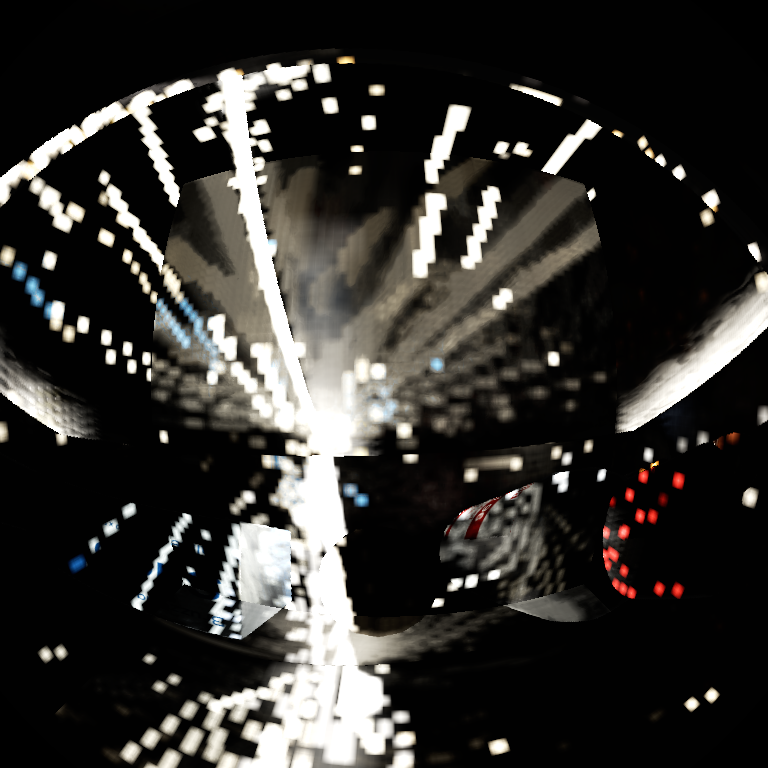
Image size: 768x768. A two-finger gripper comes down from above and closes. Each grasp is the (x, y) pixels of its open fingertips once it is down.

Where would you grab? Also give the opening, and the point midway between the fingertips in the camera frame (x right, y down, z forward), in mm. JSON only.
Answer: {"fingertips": [[164, 481], [171, 628]], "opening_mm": 76, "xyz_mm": [-105, 82, 97]}

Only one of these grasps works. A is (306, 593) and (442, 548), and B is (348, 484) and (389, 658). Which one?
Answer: B

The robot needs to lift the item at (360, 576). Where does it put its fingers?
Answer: [[352, 657], [394, 483]]

